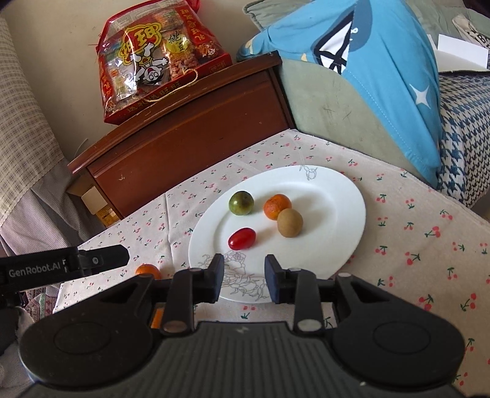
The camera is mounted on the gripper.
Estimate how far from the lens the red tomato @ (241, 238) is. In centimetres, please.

23.6

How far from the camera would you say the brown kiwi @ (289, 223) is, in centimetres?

21.8

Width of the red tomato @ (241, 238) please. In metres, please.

0.030

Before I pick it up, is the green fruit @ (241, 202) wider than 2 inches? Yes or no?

no

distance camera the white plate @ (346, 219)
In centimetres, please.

20.5

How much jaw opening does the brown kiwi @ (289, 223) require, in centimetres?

2.6

